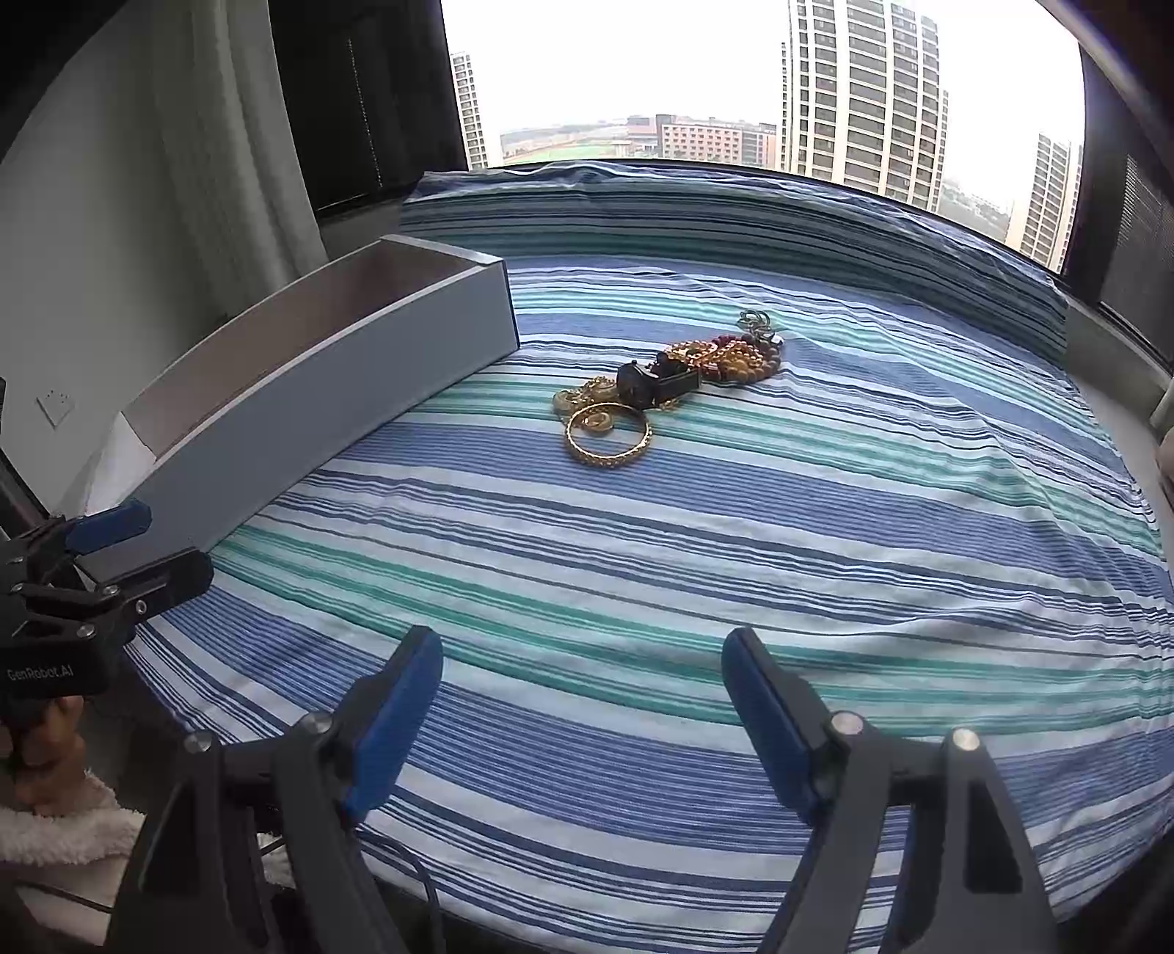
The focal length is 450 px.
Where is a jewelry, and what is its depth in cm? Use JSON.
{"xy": [609, 409], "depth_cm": 36.7}
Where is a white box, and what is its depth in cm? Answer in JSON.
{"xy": [405, 316], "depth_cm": 33.7}
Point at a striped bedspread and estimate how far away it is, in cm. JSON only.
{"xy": [915, 508], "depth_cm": 27.0}
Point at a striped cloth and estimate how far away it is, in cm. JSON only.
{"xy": [727, 216], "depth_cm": 53.1}
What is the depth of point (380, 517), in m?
0.309
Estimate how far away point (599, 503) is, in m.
0.303
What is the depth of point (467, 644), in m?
0.244
